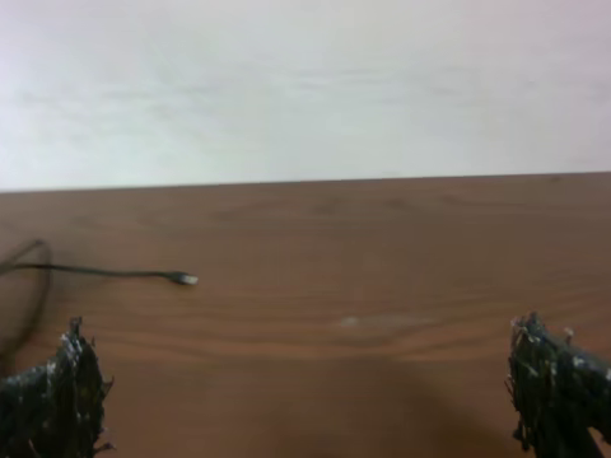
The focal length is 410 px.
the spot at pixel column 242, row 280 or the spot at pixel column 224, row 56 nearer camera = The spot at pixel column 242, row 280
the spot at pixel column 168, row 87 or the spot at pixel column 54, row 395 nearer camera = The spot at pixel column 54, row 395
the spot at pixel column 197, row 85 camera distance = 54.9 centimetres
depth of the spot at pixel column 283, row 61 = 53.1 centimetres
